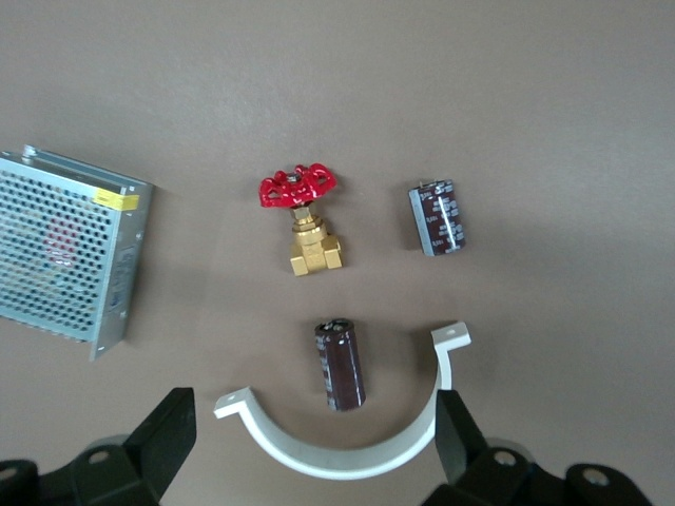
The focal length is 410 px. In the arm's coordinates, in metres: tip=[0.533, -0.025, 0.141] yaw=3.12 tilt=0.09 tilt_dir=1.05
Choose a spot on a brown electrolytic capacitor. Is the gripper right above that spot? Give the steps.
Brown electrolytic capacitor: at (335, 337)
Going straight down, the gripper lands at: (335, 306)
Gap right in the image ≈ 0.001 m
Gap up in the image ≈ -0.017 m
Image right, in the arm's axes = (cos(yaw), sin(yaw)) = (cos(3.12), sin(3.12)) = (-1.000, 0.022)
Image up, in the arm's axes = (-sin(yaw), cos(yaw)) = (-0.022, -1.000)
Move = gap right * image right + gap up * image up = 0.001 * (-1.000, 0.022) + (-0.017) * (-0.022, -1.000) = (-0.001, 0.017) m
Target = tip + move = (0.533, -0.025) + (-0.001, 0.017) = (0.532, -0.008) m
Length of the move = sqrt((-0.001)^2 + 0.017^2) = 0.017 m
Lined up (within 0.02 m)? 0.017 < 0.02, so yes
